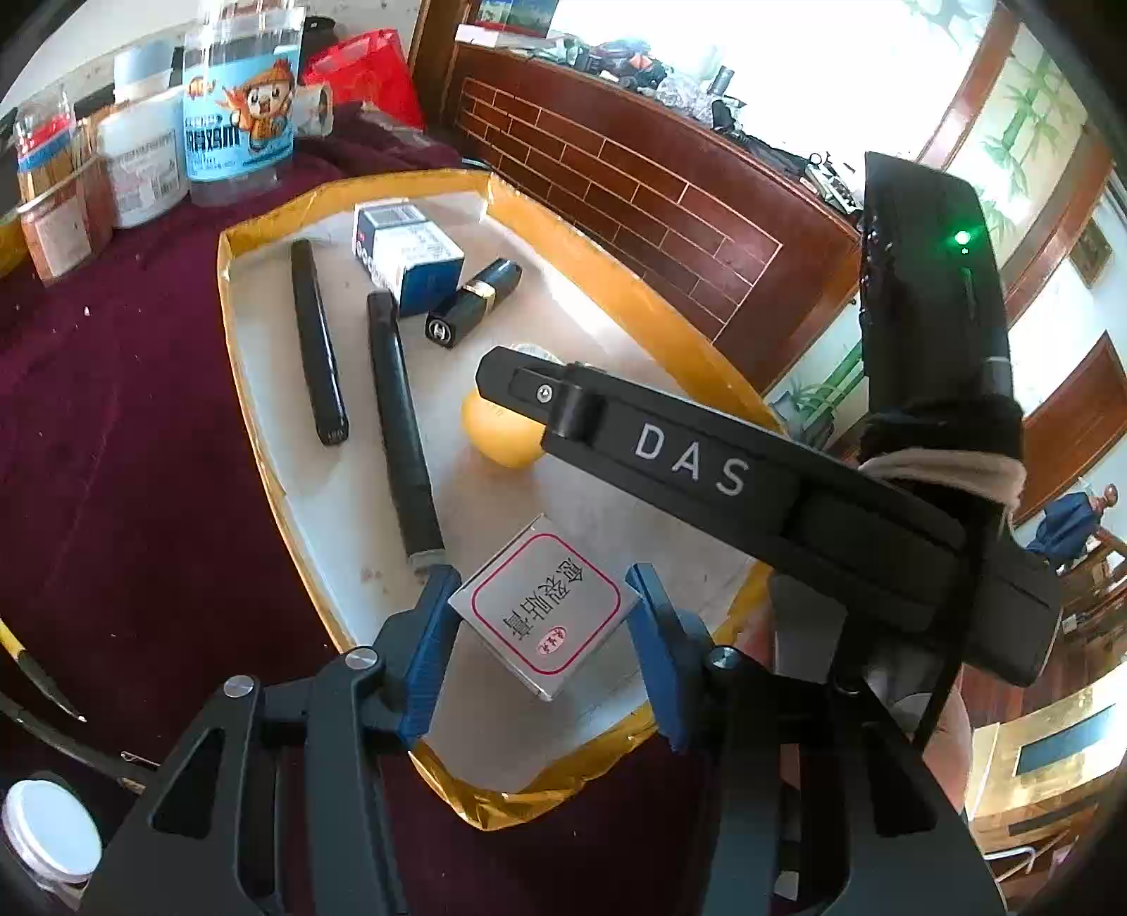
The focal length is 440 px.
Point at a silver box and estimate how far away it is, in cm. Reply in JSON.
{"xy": [546, 607], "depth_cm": 9.7}
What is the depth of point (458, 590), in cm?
10.0
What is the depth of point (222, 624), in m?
0.114
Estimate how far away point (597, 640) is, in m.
0.093
